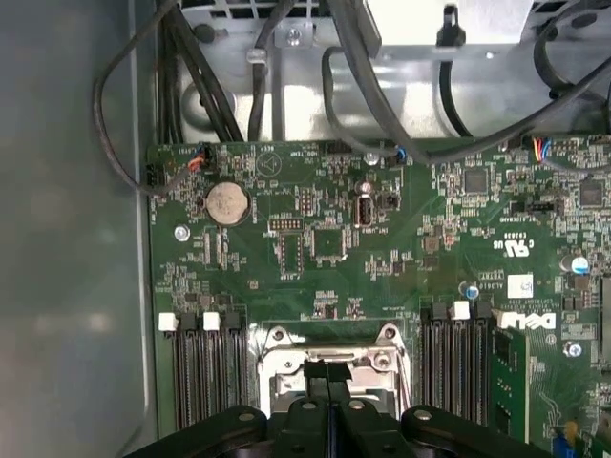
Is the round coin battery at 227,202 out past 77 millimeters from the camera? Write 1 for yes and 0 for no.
1

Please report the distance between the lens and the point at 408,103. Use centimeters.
20.0 centimeters

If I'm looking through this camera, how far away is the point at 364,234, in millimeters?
189 millimeters

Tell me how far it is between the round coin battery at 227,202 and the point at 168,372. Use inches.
3.6 inches

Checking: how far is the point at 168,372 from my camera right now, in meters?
0.190 meters

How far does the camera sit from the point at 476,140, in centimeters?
18.0 centimeters

